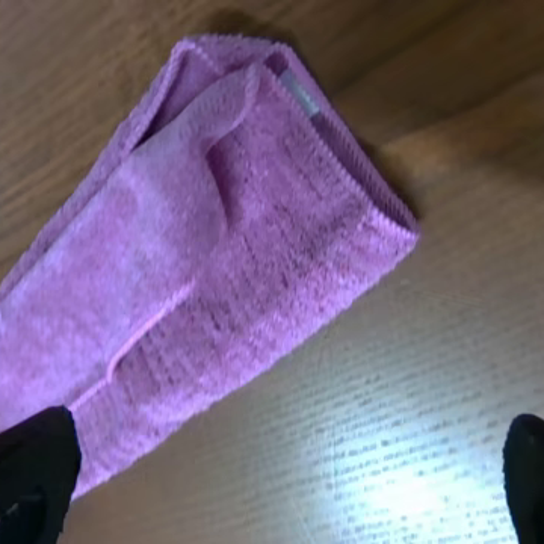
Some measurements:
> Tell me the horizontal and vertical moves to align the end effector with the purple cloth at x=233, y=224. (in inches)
0.8 inches to the left, 0.3 inches up.
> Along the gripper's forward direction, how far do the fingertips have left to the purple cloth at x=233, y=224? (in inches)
4.2 inches.
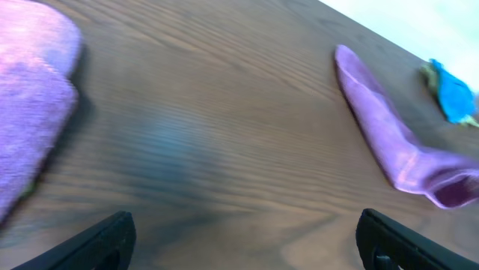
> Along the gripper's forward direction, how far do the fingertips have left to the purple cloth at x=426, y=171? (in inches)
8.2 inches.
